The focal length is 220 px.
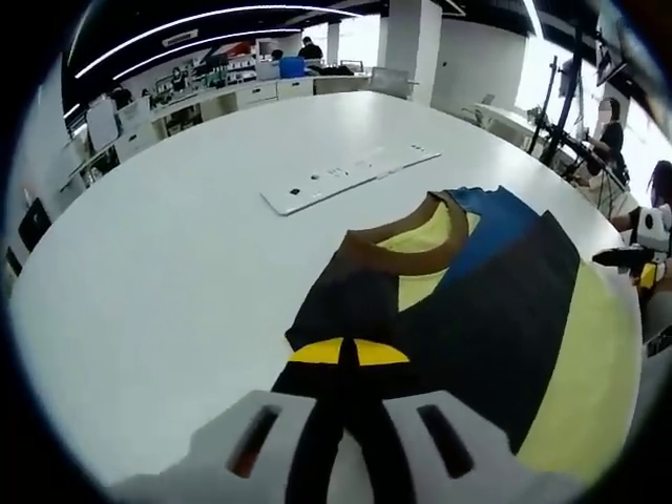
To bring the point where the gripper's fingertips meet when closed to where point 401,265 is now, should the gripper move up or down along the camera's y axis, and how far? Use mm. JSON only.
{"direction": "up", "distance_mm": 37}

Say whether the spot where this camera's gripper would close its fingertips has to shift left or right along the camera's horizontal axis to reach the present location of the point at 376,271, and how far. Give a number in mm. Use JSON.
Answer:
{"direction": "right", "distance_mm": 23}

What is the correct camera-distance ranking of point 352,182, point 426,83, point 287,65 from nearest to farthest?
1. point 352,182
2. point 287,65
3. point 426,83

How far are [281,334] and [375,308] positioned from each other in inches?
2.37

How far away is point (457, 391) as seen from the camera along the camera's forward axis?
0.312 ft

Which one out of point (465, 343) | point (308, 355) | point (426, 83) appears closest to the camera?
point (308, 355)

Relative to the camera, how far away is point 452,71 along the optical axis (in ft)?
10.492

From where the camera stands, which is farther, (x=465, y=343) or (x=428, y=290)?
(x=428, y=290)

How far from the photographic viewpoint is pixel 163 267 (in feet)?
0.486

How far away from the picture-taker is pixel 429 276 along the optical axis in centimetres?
15.1

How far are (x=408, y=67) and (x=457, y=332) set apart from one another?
4394 millimetres

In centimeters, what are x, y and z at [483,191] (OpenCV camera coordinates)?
(17.7, -7.1, 24.2)

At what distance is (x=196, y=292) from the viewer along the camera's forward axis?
0.449 feet

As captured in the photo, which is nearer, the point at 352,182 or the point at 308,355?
the point at 308,355

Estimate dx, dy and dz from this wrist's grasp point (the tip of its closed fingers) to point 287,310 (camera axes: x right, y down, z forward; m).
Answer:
(-0.036, -0.009, 0.012)

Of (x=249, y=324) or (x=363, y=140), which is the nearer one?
(x=249, y=324)

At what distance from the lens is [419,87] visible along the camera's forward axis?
10.368 ft

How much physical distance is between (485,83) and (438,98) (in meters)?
1.198

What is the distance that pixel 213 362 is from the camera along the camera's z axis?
105 mm

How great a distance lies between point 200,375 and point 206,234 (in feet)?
0.422

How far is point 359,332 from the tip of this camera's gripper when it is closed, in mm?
10

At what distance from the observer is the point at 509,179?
303 mm

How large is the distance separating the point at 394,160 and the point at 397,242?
16.9cm

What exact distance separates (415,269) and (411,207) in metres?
0.085

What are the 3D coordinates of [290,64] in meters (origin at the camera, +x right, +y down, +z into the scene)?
(-0.570, -1.828, 1.619)

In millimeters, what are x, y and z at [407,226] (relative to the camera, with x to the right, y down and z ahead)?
(54, -17, 189)

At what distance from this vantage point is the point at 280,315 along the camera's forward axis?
0.436 ft
